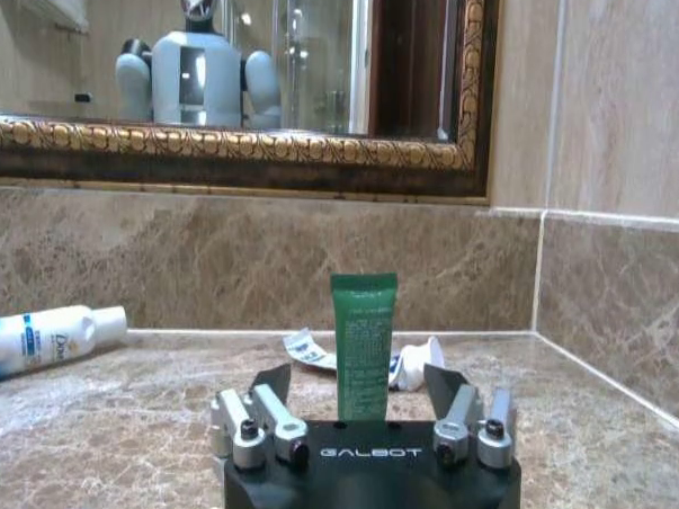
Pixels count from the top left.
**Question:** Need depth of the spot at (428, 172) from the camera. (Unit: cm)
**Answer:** 44.8

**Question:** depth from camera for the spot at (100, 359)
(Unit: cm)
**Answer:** 36.0

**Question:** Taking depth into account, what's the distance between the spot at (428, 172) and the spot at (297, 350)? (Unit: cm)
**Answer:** 22.4

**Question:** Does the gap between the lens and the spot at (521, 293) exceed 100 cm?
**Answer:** nope

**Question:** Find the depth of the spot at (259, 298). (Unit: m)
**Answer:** 0.443

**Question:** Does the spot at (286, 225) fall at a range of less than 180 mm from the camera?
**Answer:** nope

